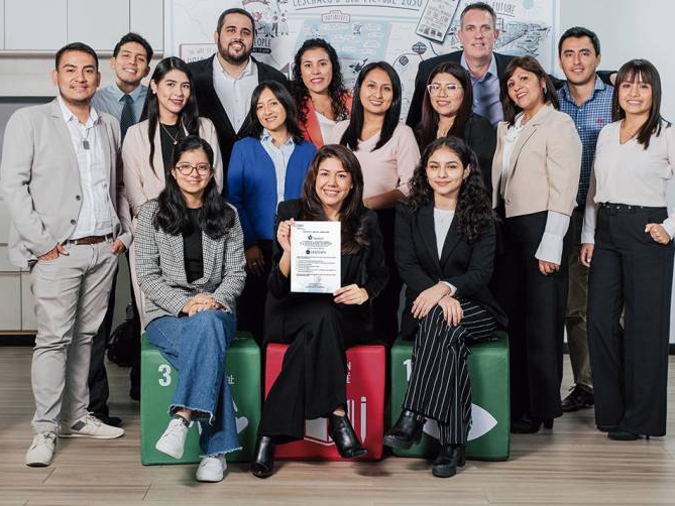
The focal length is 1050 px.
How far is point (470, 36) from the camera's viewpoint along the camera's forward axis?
4791 mm

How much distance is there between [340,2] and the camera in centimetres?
510

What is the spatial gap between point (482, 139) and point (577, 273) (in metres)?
0.93

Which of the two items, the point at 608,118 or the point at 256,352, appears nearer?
the point at 256,352

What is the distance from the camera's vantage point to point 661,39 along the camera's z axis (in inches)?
229

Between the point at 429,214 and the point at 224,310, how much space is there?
0.83 meters

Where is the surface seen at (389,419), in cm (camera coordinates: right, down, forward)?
(19, 61, 385)

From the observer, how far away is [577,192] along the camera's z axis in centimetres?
437

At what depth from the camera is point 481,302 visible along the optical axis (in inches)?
151

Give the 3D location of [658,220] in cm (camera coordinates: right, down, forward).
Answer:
(121, -12, 396)

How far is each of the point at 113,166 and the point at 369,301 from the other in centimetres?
114

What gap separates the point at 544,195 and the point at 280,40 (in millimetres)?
1673

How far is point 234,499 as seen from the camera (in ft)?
10.9

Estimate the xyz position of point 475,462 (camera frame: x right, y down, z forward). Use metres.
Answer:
(0.50, 0.75, 3.77)

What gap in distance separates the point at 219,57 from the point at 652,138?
1.94 metres

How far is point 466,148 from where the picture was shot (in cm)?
382

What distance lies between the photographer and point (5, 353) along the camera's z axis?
5.92 m

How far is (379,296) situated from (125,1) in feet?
9.52

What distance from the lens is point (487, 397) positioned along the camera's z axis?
3.76m

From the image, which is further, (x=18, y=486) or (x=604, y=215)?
(x=604, y=215)

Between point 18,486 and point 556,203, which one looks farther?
point 556,203
